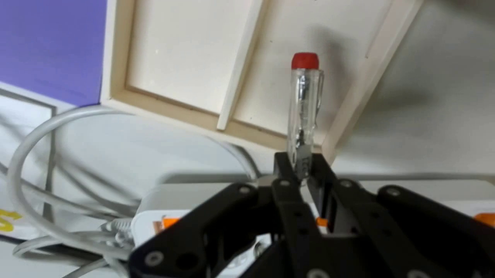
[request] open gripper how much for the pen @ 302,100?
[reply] 1.5 cm
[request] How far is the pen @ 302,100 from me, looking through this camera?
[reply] 15.6 cm
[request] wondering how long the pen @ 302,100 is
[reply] 7.1 cm
